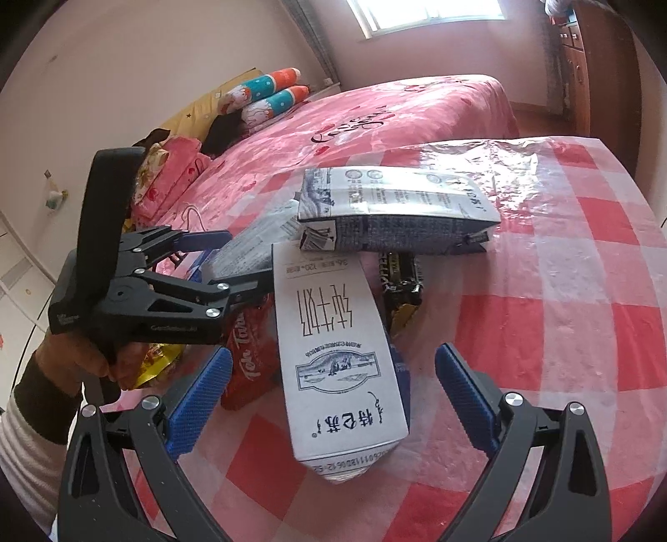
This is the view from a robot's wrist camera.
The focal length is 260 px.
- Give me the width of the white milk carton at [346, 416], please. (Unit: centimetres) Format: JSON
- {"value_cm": 5.2}
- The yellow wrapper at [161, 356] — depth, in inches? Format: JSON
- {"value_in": 7.8}
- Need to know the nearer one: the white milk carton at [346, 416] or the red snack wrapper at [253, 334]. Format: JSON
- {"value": "white milk carton"}
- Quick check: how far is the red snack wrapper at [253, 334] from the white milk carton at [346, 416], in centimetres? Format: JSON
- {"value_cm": 9.4}
